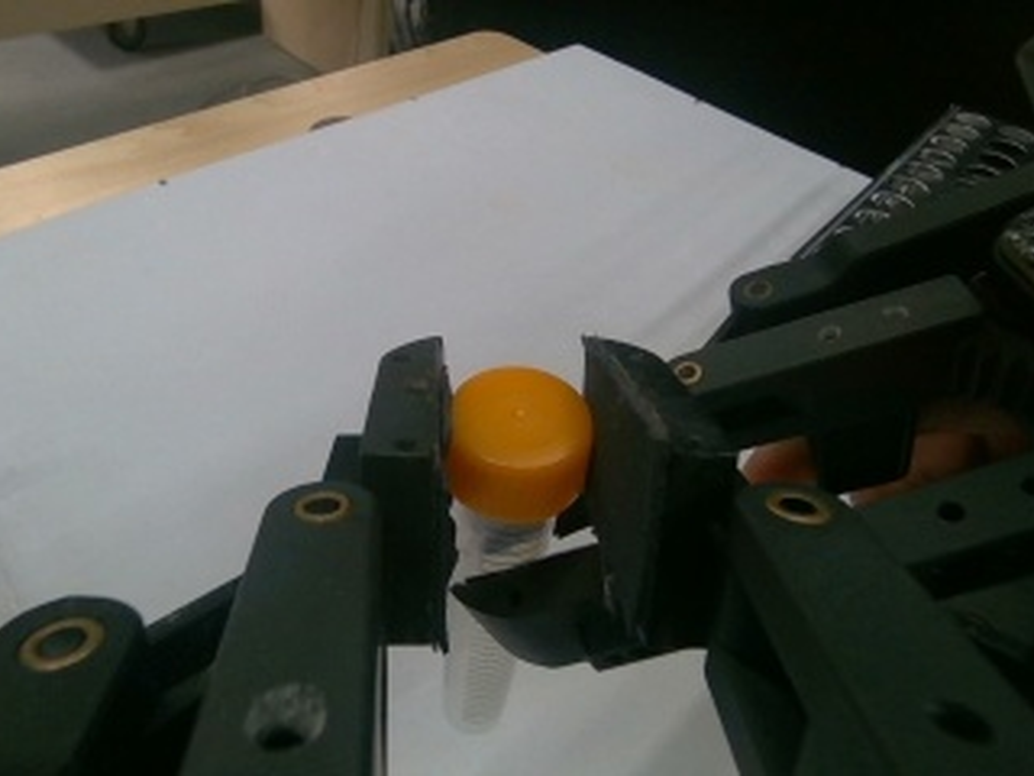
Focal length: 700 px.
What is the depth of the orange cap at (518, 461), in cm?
10.1
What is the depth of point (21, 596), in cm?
23.4
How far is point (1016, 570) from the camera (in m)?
0.097
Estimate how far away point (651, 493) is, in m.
0.075
